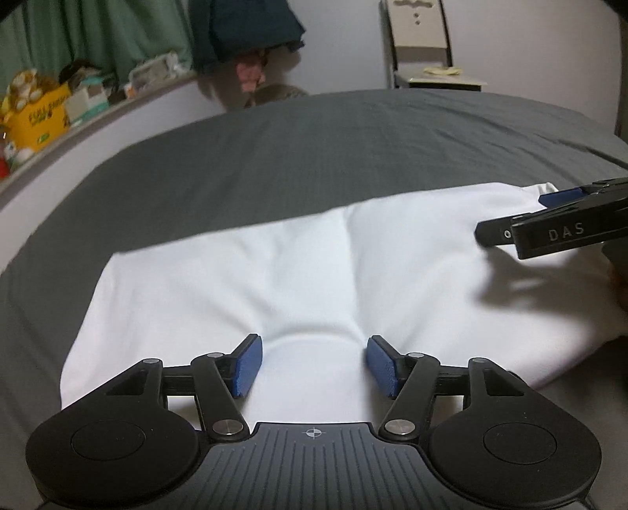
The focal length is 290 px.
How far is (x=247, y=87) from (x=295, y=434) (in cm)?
152.0

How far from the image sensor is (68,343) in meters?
0.226

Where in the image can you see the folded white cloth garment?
[298, 274]

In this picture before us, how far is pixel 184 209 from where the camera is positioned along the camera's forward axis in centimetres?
36.2

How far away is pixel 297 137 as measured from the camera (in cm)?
47.2

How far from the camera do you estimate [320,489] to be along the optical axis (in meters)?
0.046

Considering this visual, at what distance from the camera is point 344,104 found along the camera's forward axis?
1.883 ft

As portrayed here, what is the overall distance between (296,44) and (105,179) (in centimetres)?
123.8

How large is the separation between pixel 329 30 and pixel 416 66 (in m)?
0.528

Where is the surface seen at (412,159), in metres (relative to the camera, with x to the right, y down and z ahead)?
(0.135, -0.157, 0.363)

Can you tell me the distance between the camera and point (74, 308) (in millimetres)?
261

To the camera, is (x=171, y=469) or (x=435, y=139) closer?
(x=171, y=469)

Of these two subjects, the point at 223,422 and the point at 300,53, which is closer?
the point at 223,422

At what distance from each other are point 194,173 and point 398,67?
1.470 m

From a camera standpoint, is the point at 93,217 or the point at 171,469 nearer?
the point at 171,469

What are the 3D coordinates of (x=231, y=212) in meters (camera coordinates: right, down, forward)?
(-0.095, -0.073, 0.332)

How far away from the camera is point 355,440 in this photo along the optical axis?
6.0 cm

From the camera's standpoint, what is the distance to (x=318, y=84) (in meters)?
1.472
